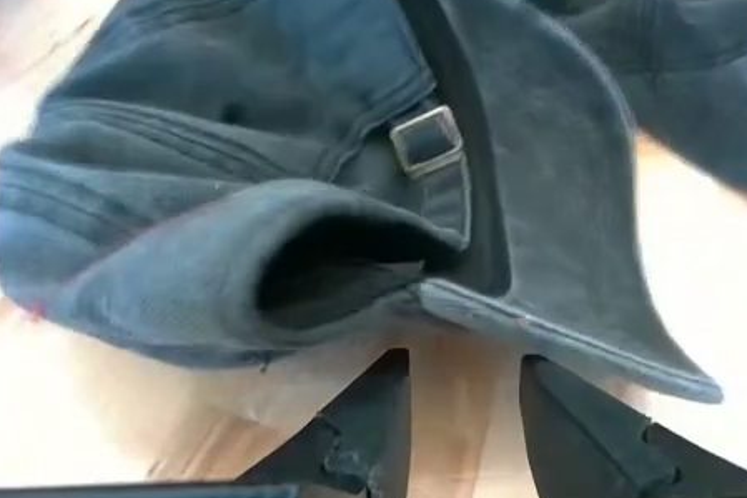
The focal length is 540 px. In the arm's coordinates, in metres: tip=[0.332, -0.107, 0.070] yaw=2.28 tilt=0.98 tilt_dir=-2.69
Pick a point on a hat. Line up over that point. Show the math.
Hat: pixel (742, 99)
Where the gripper would land: (388, 450)
Gap right in the image ≈ 0.161 m
Gap up in the image ≈ 0.175 m
Image right, in the arm's axes = (cos(yaw), sin(yaw)) = (cos(2.28), sin(2.28)) = (-0.651, 0.759)
Image up, in the arm's axes = (-sin(yaw), cos(yaw)) = (-0.759, -0.651)
Move = gap right · image right + gap up · image up = 0.161 · (-0.651, 0.759) + 0.175 · (-0.759, -0.651) = (-0.238, 0.008) m
New position = tip + move = (0.332, -0.107) + (-0.238, 0.008) = (0.094, -0.099) m
Distance to move = √((-0.238)² + 0.008²) = 0.238 m
Lined up already (within 0.02 m)? 0.238 ≥ 0.02, so no
